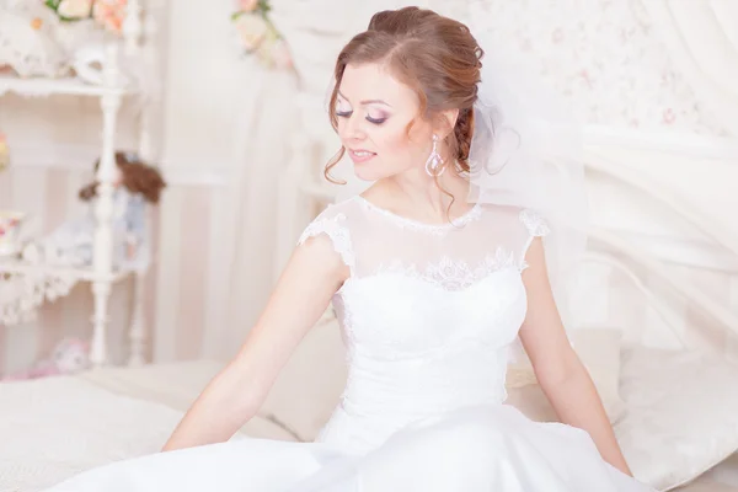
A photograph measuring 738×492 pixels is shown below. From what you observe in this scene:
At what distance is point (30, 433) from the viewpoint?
2158 mm

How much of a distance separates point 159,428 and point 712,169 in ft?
4.34

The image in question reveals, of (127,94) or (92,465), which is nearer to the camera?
(92,465)

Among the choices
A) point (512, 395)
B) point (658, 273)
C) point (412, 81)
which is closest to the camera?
point (412, 81)

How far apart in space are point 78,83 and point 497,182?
6.49 feet

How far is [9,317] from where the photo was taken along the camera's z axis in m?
3.49

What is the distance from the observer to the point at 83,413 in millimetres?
2314

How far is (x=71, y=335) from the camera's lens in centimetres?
400

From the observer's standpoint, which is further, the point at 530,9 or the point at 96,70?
the point at 96,70

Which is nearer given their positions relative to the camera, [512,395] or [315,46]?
[512,395]

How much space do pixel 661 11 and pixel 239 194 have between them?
5.82 feet

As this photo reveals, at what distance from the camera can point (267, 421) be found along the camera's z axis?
246cm

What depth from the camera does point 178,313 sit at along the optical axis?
3957 millimetres

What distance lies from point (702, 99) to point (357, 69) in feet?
3.32

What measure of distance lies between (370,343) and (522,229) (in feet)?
1.19

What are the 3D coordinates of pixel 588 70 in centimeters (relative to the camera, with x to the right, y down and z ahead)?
(54, -43, 269)

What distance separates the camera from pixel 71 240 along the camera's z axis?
3.50 m

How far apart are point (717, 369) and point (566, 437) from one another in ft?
2.68

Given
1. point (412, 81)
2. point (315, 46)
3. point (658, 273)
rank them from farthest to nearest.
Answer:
point (315, 46)
point (658, 273)
point (412, 81)

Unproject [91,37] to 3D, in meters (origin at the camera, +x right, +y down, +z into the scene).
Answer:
(-0.93, -0.70, 3.67)

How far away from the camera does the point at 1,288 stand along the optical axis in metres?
3.46

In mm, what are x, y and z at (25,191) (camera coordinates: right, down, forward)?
(-1229, -196, 3914)

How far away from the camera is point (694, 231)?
8.12 ft
